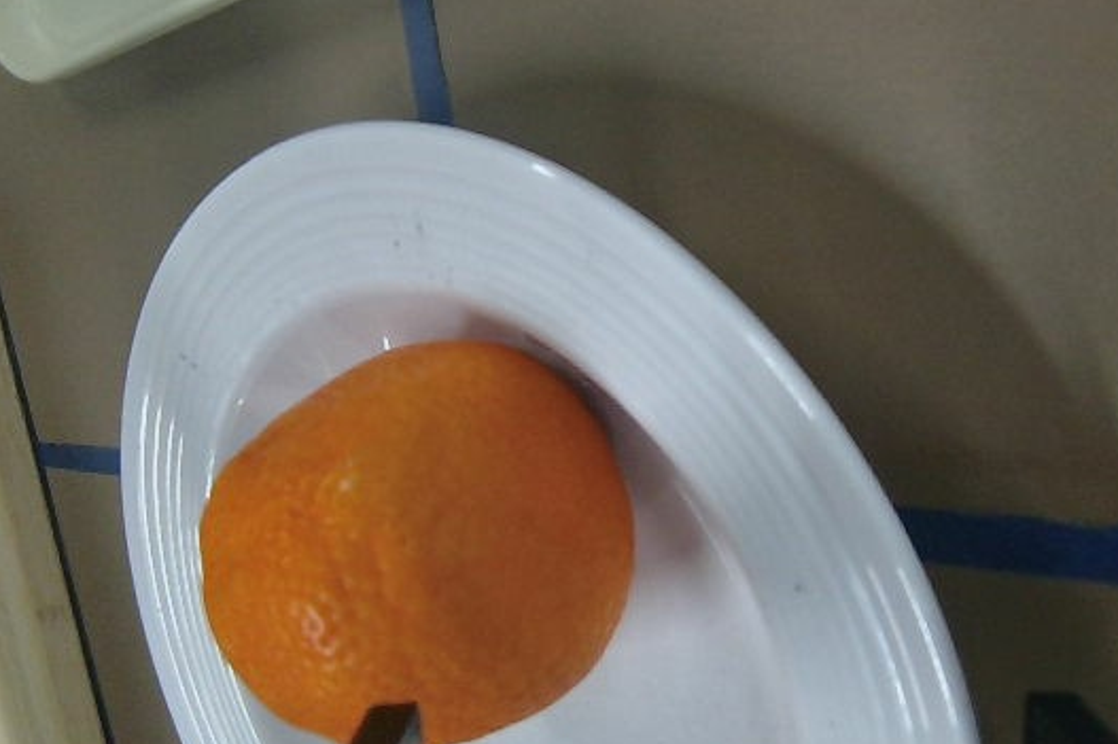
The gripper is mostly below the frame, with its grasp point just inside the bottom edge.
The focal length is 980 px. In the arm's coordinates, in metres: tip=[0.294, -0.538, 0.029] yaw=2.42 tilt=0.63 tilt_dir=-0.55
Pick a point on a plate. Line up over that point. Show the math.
Plate: at (756, 672)
Spot straight below the gripper: (764, 686)
Offset right in the image ≈ -0.005 m
Offset up in the image ≈ -0.002 m
Image right, in the arm's axes = (cos(yaw), sin(yaw)) = (cos(2.42), sin(2.42)) = (-0.751, 0.661)
Image up, in the arm's axes = (-sin(yaw), cos(yaw)) = (-0.661, -0.751)
Move = offset right · image right + offset up · image up = -0.005 · (-0.751, 0.661) + (-0.002) · (-0.661, -0.751) = (0.005, -0.002) m
Goal = tip + move = (0.294, -0.538) + (0.005, -0.002) = (0.299, -0.540) m
Length of the move = √(0.005² + (-0.002)²) = 0.005 m
Lined up before moving (within 0.02 m)? 0.005 < 0.02, so yes
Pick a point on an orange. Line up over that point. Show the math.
Orange: at (416, 539)
Spot straight below the gripper: (764, 686)
Offset right in the image ≈ -0.037 m
Offset up in the image ≈ 0.034 m
Image right, in the arm's axes = (cos(yaw), sin(yaw)) = (cos(2.42), sin(2.42)) = (-0.751, 0.661)
Image up, in the arm's axes = (-sin(yaw), cos(yaw)) = (-0.661, -0.751)
Move = offset right · image right + offset up · image up = -0.037 · (-0.751, 0.661) + 0.034 · (-0.661, -0.751) = (0.005, -0.050) m
Goal = tip + move = (0.294, -0.538) + (0.005, -0.050) = (0.299, -0.588) m
Length of the move = √(0.005² + (-0.050)²) = 0.050 m
Lined up before moving (within 0.02 m)? 0.050 ≥ 0.02, so no
